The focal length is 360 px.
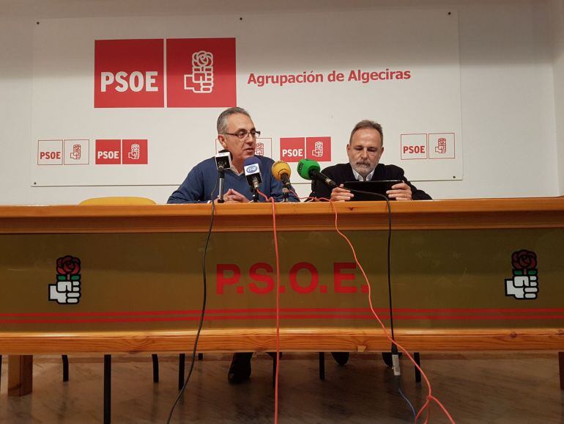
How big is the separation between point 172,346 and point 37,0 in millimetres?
2792

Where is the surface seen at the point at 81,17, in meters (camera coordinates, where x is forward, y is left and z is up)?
(2.59, 1.43, 1.38)

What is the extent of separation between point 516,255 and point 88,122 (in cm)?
266

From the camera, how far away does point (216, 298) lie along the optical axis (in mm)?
1054

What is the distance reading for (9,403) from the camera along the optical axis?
1611mm

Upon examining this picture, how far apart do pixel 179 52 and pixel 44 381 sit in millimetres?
2178

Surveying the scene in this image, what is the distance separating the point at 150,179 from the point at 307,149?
1.12 metres

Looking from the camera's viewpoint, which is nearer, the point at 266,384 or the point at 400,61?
the point at 266,384

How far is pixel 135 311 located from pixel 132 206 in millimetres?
304

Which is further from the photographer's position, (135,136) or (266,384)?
(135,136)

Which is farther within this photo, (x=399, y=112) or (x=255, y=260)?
(x=399, y=112)

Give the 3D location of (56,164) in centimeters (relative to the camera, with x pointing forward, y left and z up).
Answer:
(257, 159, 33)

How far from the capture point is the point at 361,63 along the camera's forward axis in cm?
255

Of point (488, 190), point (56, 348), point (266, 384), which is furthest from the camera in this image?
point (488, 190)

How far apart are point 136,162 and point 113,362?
1.31 metres

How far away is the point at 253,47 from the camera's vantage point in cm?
257

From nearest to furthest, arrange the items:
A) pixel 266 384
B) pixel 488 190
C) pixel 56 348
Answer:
pixel 56 348, pixel 266 384, pixel 488 190

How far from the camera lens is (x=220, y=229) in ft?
3.46

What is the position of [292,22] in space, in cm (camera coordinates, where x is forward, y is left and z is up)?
(258, -8, 134)

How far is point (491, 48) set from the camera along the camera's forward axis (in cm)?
255

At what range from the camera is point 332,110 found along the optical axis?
8.38ft

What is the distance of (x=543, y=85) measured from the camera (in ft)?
8.36

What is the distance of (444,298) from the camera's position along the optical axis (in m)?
1.04
